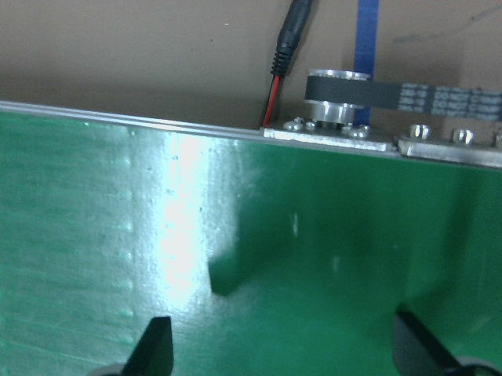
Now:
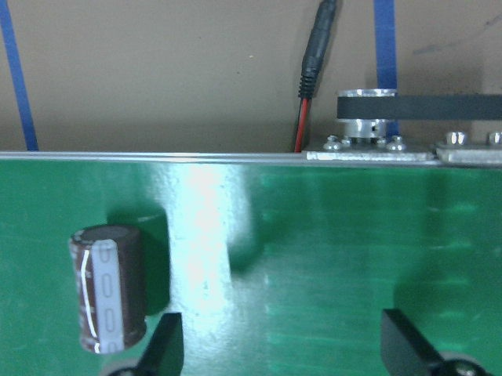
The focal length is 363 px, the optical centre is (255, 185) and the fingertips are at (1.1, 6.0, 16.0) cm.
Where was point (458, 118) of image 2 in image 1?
[425, 111]
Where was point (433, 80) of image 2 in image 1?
[410, 71]
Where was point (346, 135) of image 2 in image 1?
[313, 118]
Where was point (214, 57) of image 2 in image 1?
[188, 21]
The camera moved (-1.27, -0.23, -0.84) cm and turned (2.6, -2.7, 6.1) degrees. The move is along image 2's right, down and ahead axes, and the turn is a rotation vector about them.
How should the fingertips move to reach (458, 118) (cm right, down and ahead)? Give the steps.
Match in image 1: (425, 111)
Lens distortion: small
With the camera's turn undone = (425, 111) rotated by (-2.6, 2.7, -6.1) degrees = (436, 108)
Parallax in x = 436 − 458 = -22 px
Pixels from centre = 436 − 255 = 181 px
Depth = (focal length × move right − pixels from centre × move ahead) ÷ parallax = (363 × (-1.27) − 181 × (-0.84)) ÷ (-22) = (-461.01 − (-152.04)) ÷ (-22) = -308.97 ÷ (-22) = 14.0 cm
Right of the camera = (x − centre x) × depth ÷ focal length = (458 − 255) × 14.0 ÷ 363 = 7.8 cm
Down from the camera = (y − centre y) × depth ÷ focal length = (118 − 185) × 14.0 ÷ 363 = -2.6 cm
From the fingertips = (right, down, depth) − fingertips = (7.8, -2.6, 14.0) − (1.1, 6.0, 16.0) = (6.7, -8.6, -2.0) cm
Between the fingers? no
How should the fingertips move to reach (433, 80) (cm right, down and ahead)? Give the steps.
Match in image 1: (410, 71)
Lens distortion: small
With the camera's turn undone = (410, 71) rotated by (-2.6, 2.7, -6.1) degrees = (416, 70)
Parallax in x = 416 − 433 = -17 px
Pixels from centre = 416 − 255 = 161 px
Depth = (focal length × move right − pixels from centre × move ahead) ÷ parallax = (363 × (-1.27) − 161 × (-0.84)) ÷ (-17) = (-461.01 − (-135.24)) ÷ (-17) = -325.77 ÷ (-17) = 19.2 cm
Right of the camera = (x − centre x) × depth ÷ focal length = (433 − 255) × 19.2 ÷ 363 = 9.4 cm
Down from the camera = (y − centre y) × depth ÷ focal length = (80 − 185) × 19.2 ÷ 363 = -5.6 cm
From the fingertips = (right, down, depth) − fingertips = (9.4, -5.6, 19.2) − (1.1, 6.0, 16.0) = (8.3, -11.6, 3.2) cm
Between the fingers? no
